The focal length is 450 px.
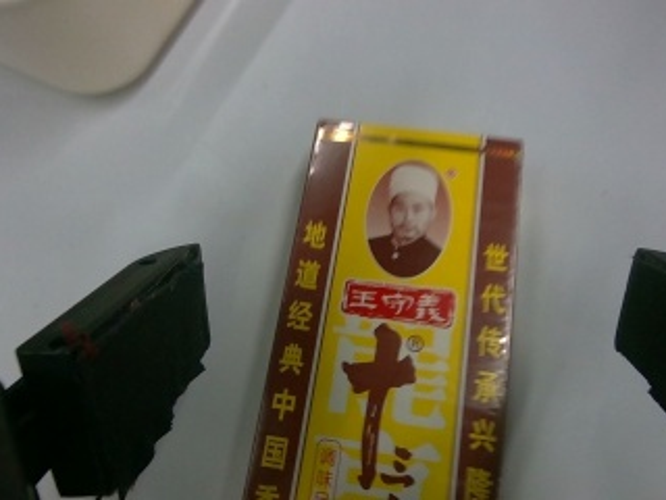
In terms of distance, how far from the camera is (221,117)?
0.538ft

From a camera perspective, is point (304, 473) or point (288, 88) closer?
point (304, 473)

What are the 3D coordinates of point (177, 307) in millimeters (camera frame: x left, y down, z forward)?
(27, 10, 83)

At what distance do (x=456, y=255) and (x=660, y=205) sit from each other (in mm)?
78

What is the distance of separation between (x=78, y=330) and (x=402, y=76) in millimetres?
135

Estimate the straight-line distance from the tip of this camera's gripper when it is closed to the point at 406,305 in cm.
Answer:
0.6

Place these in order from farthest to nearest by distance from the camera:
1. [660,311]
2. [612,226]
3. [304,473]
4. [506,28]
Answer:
1. [506,28]
2. [612,226]
3. [304,473]
4. [660,311]

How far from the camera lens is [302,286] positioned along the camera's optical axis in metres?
0.117

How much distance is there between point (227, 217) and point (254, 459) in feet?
0.251

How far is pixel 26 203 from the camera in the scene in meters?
0.163

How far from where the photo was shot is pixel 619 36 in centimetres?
15.5

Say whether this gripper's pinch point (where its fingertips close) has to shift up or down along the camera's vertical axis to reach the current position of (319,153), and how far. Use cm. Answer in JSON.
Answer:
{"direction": "up", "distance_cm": 3.5}

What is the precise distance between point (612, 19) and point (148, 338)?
0.606 ft

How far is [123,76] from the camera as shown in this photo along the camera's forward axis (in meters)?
0.161

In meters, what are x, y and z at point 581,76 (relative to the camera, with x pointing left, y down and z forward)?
(-0.088, -0.062, 0.152)

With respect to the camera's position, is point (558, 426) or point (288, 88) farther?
point (288, 88)

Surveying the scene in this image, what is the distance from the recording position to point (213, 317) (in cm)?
14.3

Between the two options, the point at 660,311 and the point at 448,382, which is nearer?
the point at 660,311

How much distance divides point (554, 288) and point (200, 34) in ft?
0.513

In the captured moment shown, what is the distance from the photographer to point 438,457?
4.01 inches

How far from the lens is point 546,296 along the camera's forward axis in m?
0.132

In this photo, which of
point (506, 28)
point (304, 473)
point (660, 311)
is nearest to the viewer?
point (660, 311)

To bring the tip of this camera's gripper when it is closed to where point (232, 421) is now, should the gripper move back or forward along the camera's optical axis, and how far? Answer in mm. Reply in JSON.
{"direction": "forward", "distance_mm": 21}

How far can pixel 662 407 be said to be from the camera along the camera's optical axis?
0.250 ft

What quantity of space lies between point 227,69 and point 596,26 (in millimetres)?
136

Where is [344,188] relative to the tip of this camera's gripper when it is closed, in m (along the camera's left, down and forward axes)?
(0.016, -0.024, 0.011)

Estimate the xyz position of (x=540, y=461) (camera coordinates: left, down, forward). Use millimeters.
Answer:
(-57, 59, 120)
